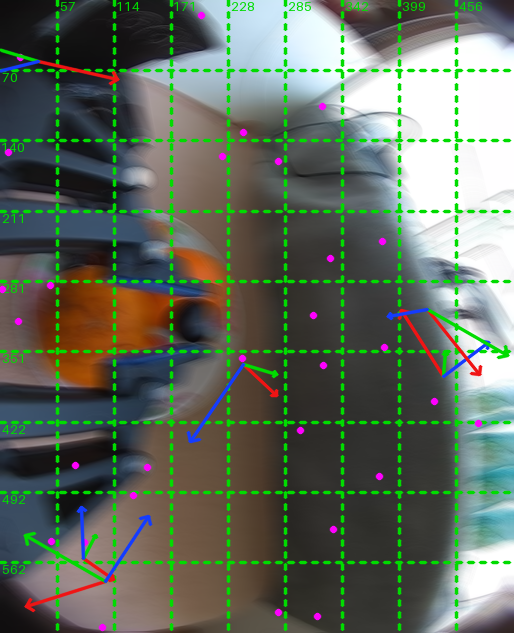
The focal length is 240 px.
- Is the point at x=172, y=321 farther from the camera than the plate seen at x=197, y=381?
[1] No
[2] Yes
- 1
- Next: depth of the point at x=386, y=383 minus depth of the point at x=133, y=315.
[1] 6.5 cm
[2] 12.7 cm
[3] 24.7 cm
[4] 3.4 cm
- 4
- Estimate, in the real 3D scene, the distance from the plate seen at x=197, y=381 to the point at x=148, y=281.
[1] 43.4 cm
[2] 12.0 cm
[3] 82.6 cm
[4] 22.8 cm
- 2
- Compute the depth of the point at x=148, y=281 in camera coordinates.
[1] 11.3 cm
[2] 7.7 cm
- 2
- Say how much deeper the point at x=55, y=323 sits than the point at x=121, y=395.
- 2.3 cm
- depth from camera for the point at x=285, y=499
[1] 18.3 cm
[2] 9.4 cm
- 1
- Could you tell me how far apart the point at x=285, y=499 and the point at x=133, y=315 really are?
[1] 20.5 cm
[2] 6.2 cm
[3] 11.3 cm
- 1
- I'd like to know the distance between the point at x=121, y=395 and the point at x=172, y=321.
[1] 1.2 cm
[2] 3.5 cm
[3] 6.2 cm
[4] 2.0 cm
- 3
